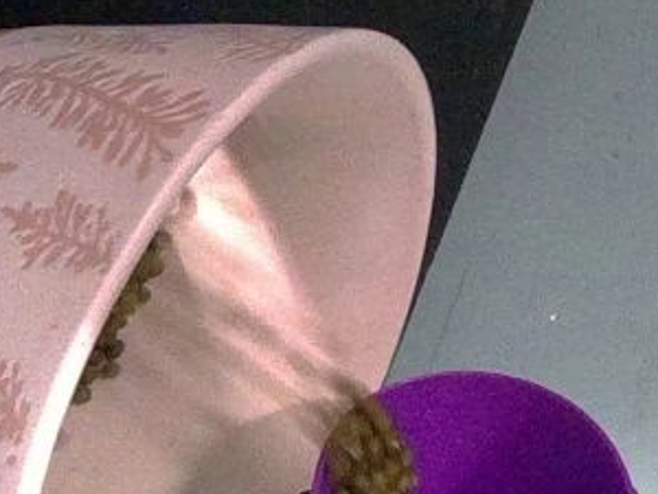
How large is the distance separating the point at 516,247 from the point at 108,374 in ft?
1.981

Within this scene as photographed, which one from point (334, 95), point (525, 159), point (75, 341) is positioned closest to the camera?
point (75, 341)

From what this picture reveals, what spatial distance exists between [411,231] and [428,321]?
600mm

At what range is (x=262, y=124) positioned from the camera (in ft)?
0.678

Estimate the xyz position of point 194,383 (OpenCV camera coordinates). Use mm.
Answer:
(-35, 35, 230)

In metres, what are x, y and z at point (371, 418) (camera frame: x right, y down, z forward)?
(0.008, 0.031, 0.161)

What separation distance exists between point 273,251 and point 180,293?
0.027 meters

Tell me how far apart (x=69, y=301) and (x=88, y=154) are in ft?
0.075

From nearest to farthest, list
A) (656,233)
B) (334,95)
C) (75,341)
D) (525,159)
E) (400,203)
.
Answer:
(75,341)
(334,95)
(400,203)
(656,233)
(525,159)

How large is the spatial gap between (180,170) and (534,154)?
2.333ft

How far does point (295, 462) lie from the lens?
0.731 ft

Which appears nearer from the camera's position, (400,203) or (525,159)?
(400,203)

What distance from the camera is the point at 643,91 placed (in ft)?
2.499

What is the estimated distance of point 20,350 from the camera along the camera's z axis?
11.4cm

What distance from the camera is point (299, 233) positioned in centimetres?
22.6

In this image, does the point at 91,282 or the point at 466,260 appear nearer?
the point at 91,282

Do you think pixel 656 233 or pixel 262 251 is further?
pixel 656 233

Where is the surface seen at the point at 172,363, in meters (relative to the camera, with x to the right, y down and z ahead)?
(-0.041, 0.030, 0.232)

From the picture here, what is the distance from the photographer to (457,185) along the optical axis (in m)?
0.503

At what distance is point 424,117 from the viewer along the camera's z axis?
0.625 feet

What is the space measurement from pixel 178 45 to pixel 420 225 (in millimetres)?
93

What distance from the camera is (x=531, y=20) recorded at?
2.645ft

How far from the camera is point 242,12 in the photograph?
0.831ft
